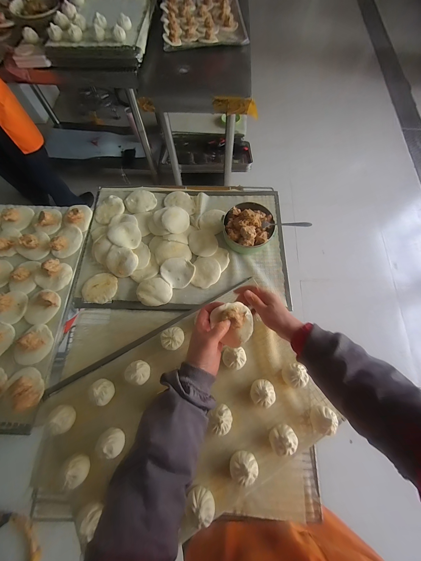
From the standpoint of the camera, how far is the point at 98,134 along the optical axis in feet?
5.534

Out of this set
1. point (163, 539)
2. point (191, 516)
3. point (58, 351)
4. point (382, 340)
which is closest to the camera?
point (163, 539)

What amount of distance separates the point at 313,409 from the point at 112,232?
0.691m

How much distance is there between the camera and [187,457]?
294mm

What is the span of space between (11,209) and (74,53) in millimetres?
798

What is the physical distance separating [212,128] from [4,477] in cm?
266.3

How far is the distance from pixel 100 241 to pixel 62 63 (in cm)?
98.4

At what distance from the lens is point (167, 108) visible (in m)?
1.012

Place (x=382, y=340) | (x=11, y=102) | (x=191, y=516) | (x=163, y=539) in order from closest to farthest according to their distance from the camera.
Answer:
(x=163, y=539) < (x=191, y=516) < (x=11, y=102) < (x=382, y=340)

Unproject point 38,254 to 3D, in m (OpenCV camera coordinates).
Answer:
(-0.515, -0.079, 0.661)

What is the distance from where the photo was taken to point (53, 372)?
64.7 centimetres

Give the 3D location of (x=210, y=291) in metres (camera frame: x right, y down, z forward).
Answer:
(0.001, 0.030, 0.616)

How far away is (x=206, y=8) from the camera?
1.146 metres

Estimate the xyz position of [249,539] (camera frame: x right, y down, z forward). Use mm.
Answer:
(83, 558, 475)

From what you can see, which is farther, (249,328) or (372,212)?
(372,212)

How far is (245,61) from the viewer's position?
1052mm

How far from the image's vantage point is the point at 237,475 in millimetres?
442

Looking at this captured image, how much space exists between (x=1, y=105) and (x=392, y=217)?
2361mm

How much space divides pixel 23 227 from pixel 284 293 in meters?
0.805

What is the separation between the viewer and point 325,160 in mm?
1943

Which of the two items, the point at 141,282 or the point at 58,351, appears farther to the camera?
the point at 58,351

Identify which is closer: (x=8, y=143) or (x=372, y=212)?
(x=8, y=143)

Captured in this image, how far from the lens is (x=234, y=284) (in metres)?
0.622
